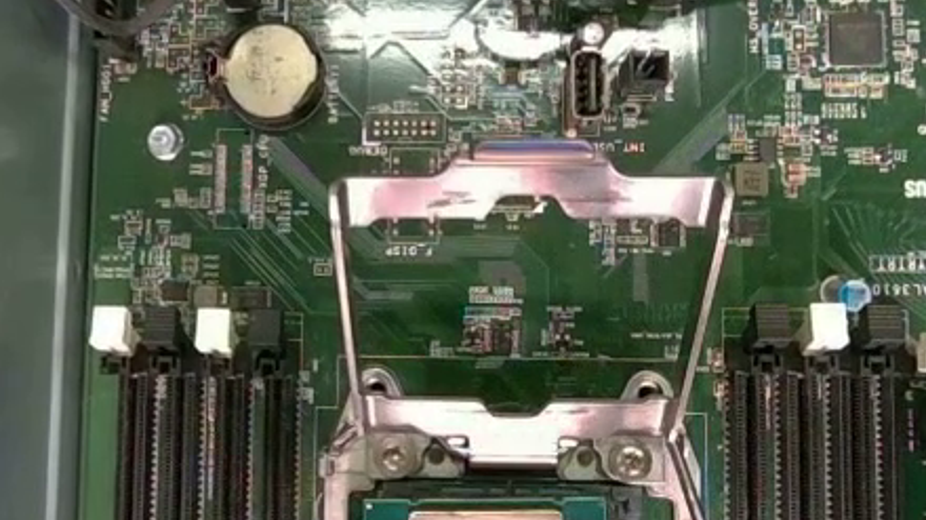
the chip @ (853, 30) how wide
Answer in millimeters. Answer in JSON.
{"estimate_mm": 11}
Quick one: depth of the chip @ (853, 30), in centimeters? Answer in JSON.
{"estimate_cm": 17.3}
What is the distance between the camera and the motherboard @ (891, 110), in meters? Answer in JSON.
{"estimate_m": 0.172}
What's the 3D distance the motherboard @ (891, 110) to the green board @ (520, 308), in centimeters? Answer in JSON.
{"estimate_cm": 8.7}
